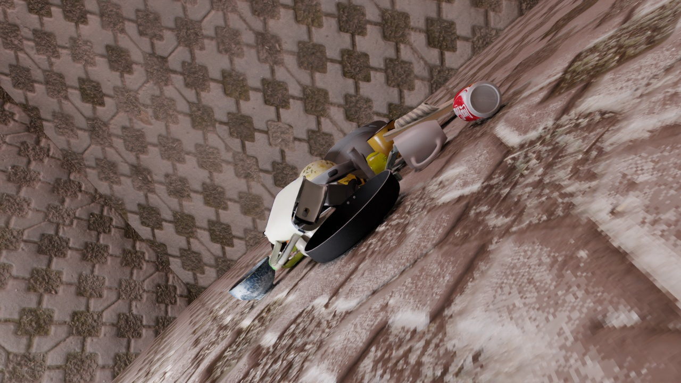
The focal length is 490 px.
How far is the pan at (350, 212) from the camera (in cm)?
92.1
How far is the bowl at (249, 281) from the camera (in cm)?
106.5
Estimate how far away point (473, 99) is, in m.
0.84
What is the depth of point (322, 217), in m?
1.36
